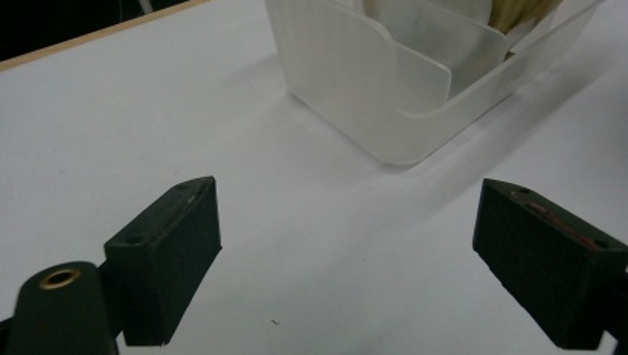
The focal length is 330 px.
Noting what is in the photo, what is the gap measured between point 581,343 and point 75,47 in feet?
1.422

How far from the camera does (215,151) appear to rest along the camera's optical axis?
0.230m

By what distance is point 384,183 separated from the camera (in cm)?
20.4

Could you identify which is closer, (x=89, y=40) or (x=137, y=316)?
(x=137, y=316)

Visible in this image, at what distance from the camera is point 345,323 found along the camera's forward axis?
0.154 meters

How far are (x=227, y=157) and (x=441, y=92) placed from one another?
0.458 feet

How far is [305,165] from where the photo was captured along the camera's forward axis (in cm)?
21.7

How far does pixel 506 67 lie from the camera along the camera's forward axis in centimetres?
19.6

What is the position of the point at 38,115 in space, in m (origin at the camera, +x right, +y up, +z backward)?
(-0.224, 0.051, -0.268)

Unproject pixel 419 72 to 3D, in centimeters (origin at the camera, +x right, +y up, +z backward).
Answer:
(5.8, 5.8, -18.1)

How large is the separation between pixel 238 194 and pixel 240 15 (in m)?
0.245

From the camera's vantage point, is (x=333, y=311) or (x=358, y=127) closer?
(x=333, y=311)

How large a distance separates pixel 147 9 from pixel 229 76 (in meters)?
1.427

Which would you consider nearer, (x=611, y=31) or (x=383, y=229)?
(x=383, y=229)

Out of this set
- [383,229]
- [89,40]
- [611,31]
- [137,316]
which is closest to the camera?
[137,316]

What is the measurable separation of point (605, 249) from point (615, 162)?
19.7 cm

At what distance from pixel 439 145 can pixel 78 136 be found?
261 millimetres

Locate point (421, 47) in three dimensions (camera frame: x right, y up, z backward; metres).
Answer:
(0.078, 0.094, -0.240)

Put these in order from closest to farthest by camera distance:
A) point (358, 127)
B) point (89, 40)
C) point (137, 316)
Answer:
point (137, 316), point (358, 127), point (89, 40)

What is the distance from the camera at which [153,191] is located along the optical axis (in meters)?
0.211

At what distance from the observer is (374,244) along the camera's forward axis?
7.02 inches

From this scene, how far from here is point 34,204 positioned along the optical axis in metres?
0.209

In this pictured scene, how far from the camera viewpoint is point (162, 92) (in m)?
0.278
